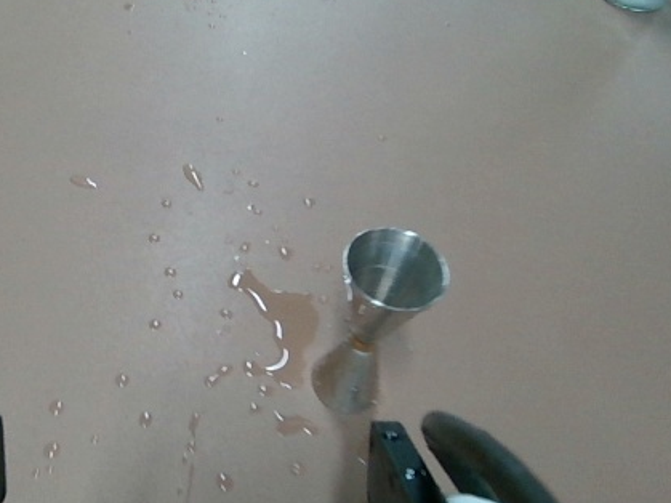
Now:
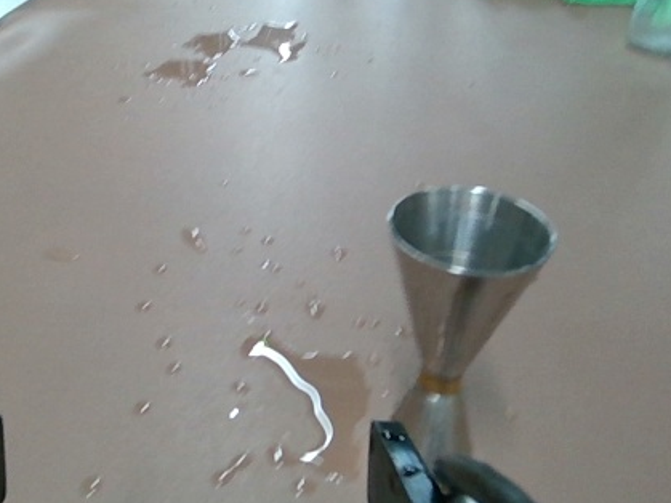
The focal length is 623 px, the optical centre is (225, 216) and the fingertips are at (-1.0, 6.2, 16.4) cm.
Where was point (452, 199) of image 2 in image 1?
[392, 239]
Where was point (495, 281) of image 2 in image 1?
[403, 314]
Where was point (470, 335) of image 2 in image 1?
[384, 328]
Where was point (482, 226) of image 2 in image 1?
[408, 256]
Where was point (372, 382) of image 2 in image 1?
[320, 316]
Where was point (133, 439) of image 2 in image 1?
[148, 347]
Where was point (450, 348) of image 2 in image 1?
[371, 330]
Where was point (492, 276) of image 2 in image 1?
[402, 312]
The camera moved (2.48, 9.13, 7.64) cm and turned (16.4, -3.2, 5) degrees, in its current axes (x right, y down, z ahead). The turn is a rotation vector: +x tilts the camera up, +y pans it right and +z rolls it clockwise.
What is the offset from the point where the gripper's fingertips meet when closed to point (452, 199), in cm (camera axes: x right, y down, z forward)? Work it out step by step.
In image 1: (392, 239)
Lens distortion: small
Without the rotation = (392, 239) rotated by (-16.4, 3.2, -5) degrees = (449, 409)
Shift in y = 409 - 199 = 210 px
Pixels from centre = 409 - 216 = 193 px
Depth = (focal length * move down - pixels from centre * move ahead) / shift = (623 * 9.13 - 193 * 7.64) / 210 = (5687.99 - 1474.52) / 210 = 4213.47 / 210 = 20.1 cm
Right of the camera = (x - centre x) * depth / focal length = (452 - 225) * 20.1 / 623 = 7.3 cm
Down from the camera = (y - centre y) * depth / focal length = (199 - 216) * 20.1 / 623 = -0.5 cm
Offset = (right, down, depth) - fingertips = (7.3, -0.5, 20.1) - (-1.0, 6.2, 16.4) = (8.3, -6.7, 3.7) cm
Would closing now pinch that exact spot? no
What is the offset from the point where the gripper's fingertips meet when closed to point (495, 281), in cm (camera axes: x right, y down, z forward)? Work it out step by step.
In image 1: (403, 314)
Lens distortion: small
Without the rotation = (403, 314) rotated by (-16.4, 3.2, -5) degrees = (477, 495)
Shift in y = 495 - 281 = 214 px
Pixels from centre = 495 - 216 = 279 px
Depth = (focal length * move down - pixels from centre * move ahead) / shift = (623 * 9.13 - 279 * 7.64) / 214 = (5687.99 - 2131.56) / 214 = 3556.43 / 214 = 16.6 cm
Right of the camera = (x - centre x) * depth / focal length = (495 - 225) * 16.6 / 623 = 7.2 cm
Down from the camera = (y - centre y) * depth / focal length = (281 - 216) * 16.6 / 623 = 1.7 cm
Offset = (right, down, depth) - fingertips = (7.2, 1.7, 16.6) - (-1.0, 6.2, 16.4) = (8.2, -4.5, 0.2) cm
Would closing now pinch that exact spot? no
